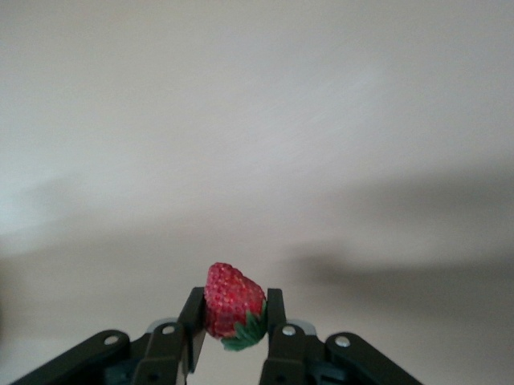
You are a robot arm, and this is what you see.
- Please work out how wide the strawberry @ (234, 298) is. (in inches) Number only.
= 1.0
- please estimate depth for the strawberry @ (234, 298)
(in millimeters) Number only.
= 138
